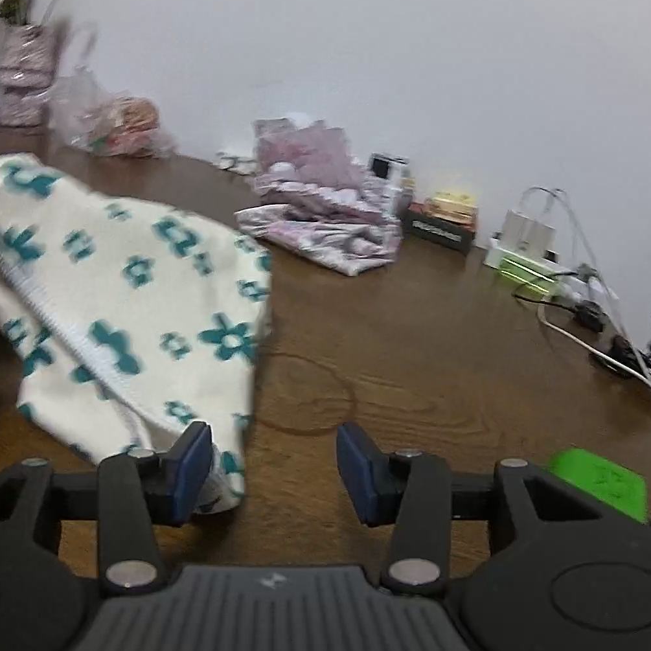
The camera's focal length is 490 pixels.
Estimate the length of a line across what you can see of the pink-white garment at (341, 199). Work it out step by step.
Actual span ≈ 17.1 cm
Endpoints: (253, 182), (392, 210)
Span in pixels = √((392 - 253)² + (210 - 182)²) = 142 px
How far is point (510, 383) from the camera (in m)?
0.354
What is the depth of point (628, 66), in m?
0.535
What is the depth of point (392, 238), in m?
0.532
